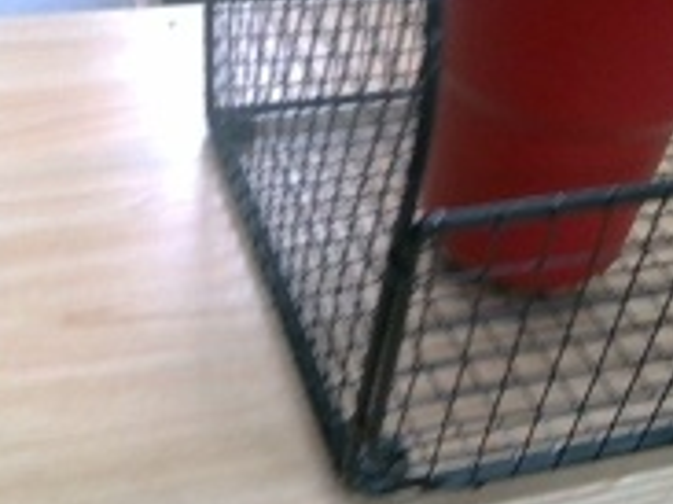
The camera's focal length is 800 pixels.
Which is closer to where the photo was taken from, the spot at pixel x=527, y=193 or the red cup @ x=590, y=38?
The red cup @ x=590, y=38 is in front.
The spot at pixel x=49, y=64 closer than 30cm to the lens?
no
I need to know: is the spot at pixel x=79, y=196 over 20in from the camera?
no
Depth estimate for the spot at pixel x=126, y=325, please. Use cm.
Somewhere near 26cm.
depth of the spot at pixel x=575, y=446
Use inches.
Looks like 9in.
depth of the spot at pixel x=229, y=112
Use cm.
I'd estimate 34cm.
